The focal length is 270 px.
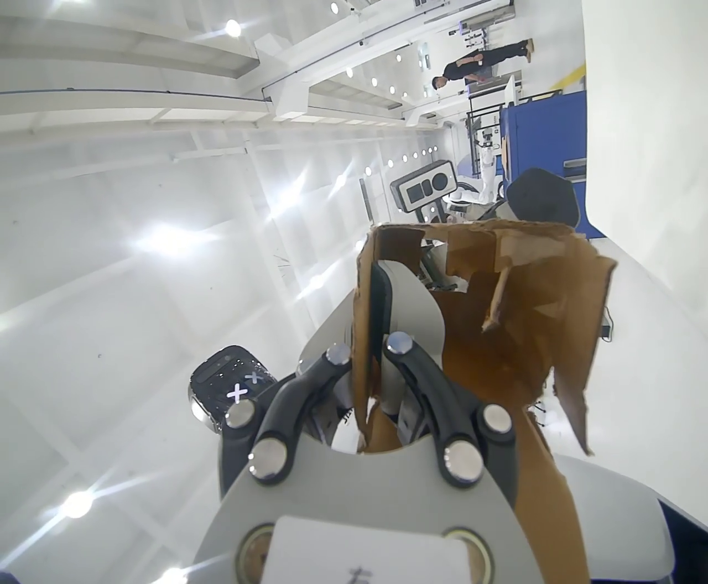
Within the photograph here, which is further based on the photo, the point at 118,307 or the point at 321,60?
the point at 321,60

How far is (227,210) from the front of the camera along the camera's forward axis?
3.606m

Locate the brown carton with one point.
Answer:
(525,309)

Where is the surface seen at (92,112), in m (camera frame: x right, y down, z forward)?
(-2.524, -1.524, 2.203)

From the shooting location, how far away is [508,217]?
0.226 m

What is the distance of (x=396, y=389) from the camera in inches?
3.40

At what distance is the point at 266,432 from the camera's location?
6.4 cm

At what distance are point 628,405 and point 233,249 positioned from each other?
4.136m

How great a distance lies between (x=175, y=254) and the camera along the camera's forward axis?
10.200 feet

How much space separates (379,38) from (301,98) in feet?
4.297

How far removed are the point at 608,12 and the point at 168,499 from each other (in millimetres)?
4835

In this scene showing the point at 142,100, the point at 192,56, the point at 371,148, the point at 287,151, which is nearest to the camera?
the point at 142,100

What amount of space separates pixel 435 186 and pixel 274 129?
187.32 inches

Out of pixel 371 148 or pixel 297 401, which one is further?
pixel 371 148

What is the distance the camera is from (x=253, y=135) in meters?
3.920

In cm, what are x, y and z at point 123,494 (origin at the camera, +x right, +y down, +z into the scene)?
(-261.3, 238.8, 252.9)

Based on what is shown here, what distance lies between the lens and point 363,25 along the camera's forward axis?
3.407 meters

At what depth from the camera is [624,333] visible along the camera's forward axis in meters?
1.445
